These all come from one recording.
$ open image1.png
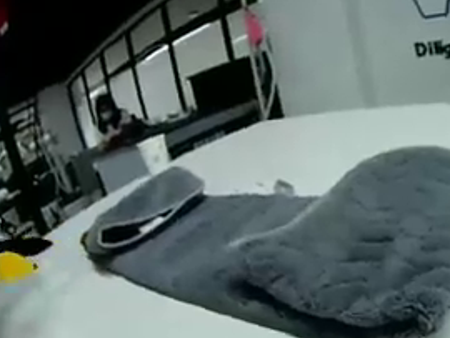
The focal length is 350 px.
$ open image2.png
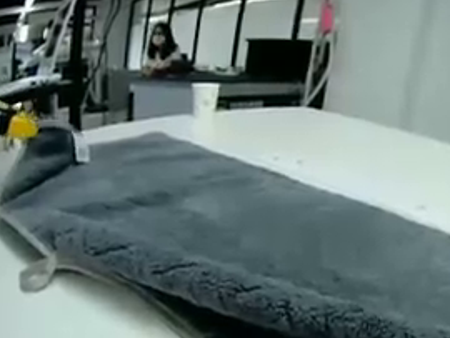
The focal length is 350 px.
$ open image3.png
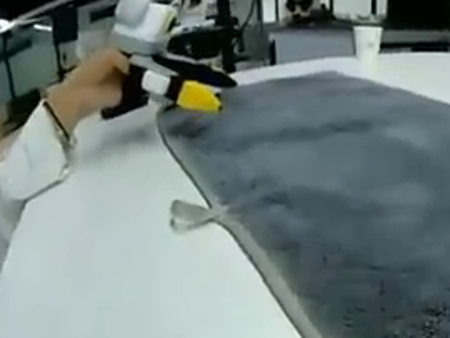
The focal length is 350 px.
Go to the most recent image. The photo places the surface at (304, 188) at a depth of 0.253 meters.
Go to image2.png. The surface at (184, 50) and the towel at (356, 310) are 5.695 meters apart.
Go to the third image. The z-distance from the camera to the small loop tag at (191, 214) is 0.259 meters.
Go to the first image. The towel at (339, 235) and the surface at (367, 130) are 0.493 meters apart.
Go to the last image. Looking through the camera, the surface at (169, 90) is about 0.393 meters away.
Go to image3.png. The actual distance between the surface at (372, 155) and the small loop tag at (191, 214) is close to 0.159 meters.
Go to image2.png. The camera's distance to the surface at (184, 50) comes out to 5.437 meters.
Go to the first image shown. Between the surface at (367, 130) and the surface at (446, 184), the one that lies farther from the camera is the surface at (367, 130).
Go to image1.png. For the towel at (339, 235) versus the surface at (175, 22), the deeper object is the surface at (175, 22).
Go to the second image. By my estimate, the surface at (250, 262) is 0.256 meters from the camera.
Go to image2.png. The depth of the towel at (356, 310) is 0.145 meters.
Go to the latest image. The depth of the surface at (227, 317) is 0.161 meters.
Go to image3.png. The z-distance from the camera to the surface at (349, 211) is 0.214 meters.
